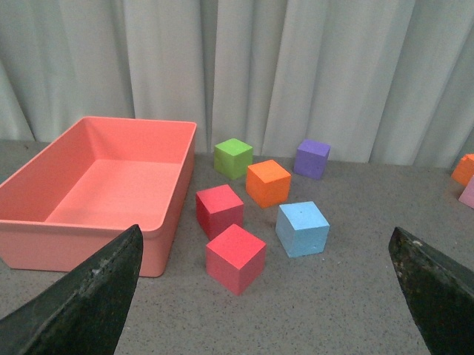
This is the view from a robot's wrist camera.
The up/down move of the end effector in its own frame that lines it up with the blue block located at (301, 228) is 20.8 centimetres down.
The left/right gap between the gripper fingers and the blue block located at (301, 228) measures 8.6 centimetres to the right.
